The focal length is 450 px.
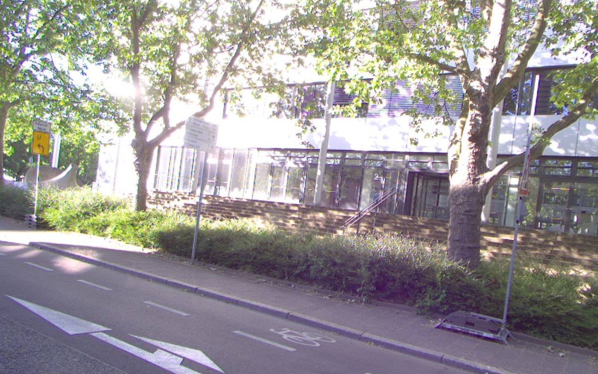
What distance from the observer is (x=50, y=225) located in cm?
1530

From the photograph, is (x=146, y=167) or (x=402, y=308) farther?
(x=146, y=167)

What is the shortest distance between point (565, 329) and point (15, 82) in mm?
21434

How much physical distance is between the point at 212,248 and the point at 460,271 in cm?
623

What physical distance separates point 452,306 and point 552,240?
818cm

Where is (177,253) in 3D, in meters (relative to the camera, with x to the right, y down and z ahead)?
(-3.26, 1.73, 12.18)

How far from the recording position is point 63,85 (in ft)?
72.5

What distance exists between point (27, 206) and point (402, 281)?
1435 centimetres

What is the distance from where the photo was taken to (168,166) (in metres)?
33.1

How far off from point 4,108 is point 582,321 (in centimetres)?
2239

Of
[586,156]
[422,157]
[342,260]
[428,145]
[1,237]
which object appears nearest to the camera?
[342,260]

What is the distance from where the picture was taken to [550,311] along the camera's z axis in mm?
6975

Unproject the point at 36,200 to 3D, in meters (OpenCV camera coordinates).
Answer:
(-9.34, 0.49, 16.57)

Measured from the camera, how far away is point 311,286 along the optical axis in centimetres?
961

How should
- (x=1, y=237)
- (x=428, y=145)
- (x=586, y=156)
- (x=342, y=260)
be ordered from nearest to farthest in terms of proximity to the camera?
(x=342, y=260), (x=1, y=237), (x=586, y=156), (x=428, y=145)

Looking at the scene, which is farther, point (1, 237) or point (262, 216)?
point (262, 216)

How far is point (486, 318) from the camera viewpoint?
701cm

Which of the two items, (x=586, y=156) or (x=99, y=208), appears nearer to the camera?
(x=99, y=208)

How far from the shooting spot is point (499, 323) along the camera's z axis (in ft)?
23.3

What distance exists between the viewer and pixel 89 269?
32.4 feet

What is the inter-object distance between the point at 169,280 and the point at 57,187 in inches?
471

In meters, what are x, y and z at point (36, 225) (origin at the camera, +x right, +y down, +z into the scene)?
(-8.79, 1.26, 15.55)

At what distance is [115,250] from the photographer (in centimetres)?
1254
